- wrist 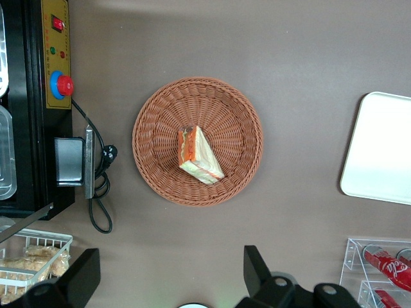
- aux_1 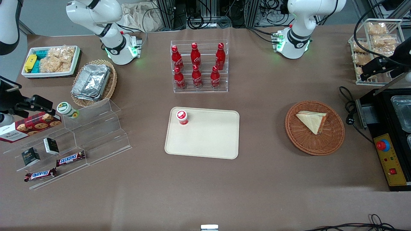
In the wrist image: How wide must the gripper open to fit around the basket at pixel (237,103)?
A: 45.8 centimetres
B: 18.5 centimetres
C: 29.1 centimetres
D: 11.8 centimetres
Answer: C: 29.1 centimetres
